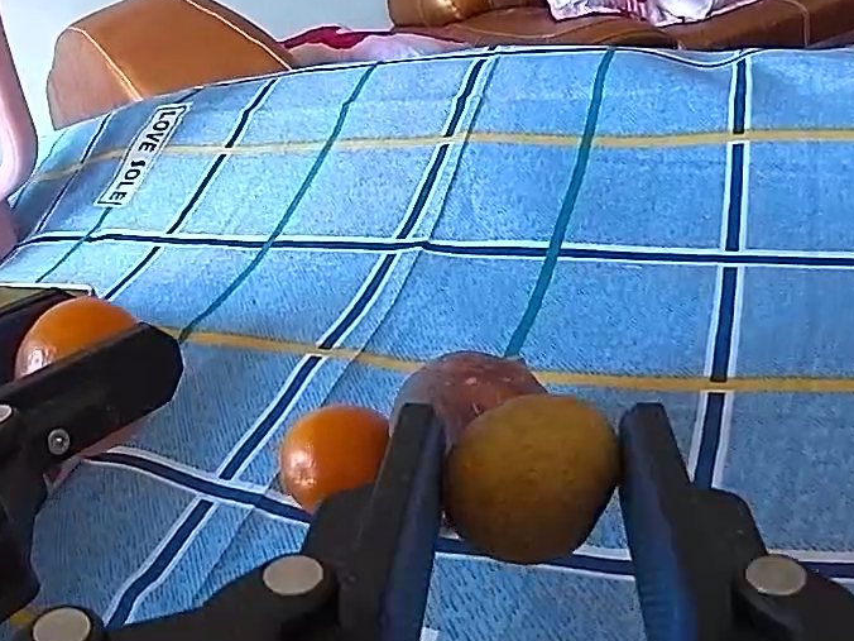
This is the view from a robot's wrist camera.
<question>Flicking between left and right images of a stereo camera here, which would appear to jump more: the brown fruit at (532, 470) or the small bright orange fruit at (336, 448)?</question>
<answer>The brown fruit</answer>
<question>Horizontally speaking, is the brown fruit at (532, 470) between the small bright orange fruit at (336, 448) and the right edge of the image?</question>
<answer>Yes</answer>
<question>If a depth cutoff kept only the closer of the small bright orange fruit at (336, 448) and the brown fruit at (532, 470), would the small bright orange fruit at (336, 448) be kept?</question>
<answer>No</answer>
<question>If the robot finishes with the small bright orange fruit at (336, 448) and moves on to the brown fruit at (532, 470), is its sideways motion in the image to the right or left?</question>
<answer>Right</answer>
